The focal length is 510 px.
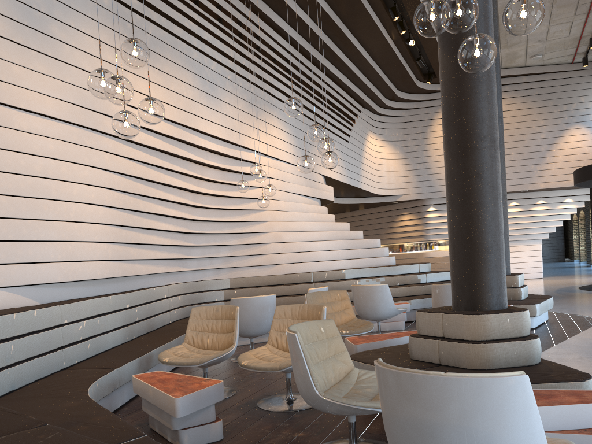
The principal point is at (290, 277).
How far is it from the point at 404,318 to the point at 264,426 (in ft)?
14.6

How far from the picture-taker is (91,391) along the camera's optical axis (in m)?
3.54

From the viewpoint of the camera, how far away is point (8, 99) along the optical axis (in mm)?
4051

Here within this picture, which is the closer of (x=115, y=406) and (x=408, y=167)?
(x=115, y=406)

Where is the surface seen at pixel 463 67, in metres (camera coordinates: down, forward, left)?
(-0.96, 2.33, -0.79)

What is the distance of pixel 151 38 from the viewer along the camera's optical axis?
18.9 ft

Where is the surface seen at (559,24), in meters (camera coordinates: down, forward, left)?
(-5.83, 11.76, -6.21)

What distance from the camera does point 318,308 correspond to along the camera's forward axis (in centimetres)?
422

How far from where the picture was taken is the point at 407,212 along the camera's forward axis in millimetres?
16260

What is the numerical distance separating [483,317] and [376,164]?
12.3 meters

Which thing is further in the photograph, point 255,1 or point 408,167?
point 408,167

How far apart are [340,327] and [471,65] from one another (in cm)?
374

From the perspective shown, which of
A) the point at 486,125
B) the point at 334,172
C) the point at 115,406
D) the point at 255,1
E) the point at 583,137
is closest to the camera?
the point at 486,125

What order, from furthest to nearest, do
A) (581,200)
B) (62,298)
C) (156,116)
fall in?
(581,200) > (62,298) > (156,116)

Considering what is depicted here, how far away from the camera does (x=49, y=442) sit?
1.82 meters

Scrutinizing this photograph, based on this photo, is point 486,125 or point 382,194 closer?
point 486,125

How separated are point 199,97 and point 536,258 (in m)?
13.5

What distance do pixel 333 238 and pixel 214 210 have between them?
259 centimetres

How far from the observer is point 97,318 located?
481cm

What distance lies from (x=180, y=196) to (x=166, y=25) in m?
2.01

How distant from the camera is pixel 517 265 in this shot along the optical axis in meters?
16.4

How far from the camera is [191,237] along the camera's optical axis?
7.42 m

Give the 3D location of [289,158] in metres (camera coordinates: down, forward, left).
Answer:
(-2.15, 9.20, 0.00)
